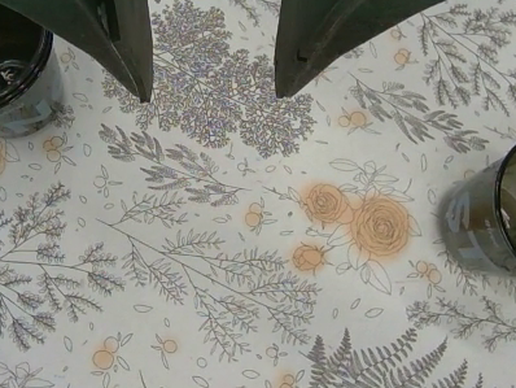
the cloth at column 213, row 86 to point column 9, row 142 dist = 147 millimeters.
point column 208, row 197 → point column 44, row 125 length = 120 millimeters.
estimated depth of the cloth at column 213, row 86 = 361 millimeters.
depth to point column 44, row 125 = 328 millimeters.
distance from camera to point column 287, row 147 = 361 millimeters.
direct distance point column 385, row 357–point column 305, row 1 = 294 millimeters.
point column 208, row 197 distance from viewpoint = 347 millimeters.
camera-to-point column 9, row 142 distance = 332 millimeters.
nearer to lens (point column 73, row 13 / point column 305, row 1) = Point column 73, row 13.
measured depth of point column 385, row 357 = 348 millimeters.
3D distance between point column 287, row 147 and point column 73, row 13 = 284 millimeters.
